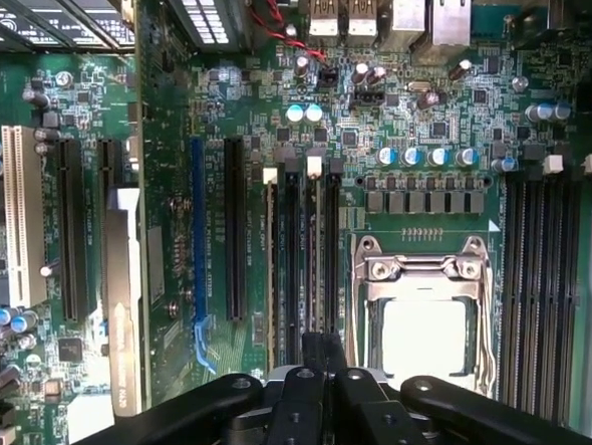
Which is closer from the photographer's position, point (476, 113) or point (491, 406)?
point (491, 406)

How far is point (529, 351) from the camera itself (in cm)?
20.9

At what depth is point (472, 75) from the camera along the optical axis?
0.20 m

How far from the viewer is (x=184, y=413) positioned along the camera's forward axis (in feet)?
0.28

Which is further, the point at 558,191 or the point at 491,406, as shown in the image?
the point at 558,191

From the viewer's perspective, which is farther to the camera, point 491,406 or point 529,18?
point 529,18

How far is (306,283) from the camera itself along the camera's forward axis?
200mm

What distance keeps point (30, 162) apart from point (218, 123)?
9.1 cm

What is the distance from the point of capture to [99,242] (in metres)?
0.20

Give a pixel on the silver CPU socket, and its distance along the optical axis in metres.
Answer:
(422, 310), 0.201 metres

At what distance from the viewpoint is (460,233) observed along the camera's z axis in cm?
20.5

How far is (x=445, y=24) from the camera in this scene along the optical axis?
16.9 cm

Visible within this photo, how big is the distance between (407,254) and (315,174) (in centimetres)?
6.5

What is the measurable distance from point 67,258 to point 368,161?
0.516 feet

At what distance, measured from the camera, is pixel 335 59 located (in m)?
0.20

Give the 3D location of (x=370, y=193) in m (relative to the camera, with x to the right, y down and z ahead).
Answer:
(0.037, -0.014, 0.197)

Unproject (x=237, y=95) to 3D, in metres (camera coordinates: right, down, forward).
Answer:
(-0.029, -0.063, 0.196)

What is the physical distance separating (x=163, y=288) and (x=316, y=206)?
3.29 inches
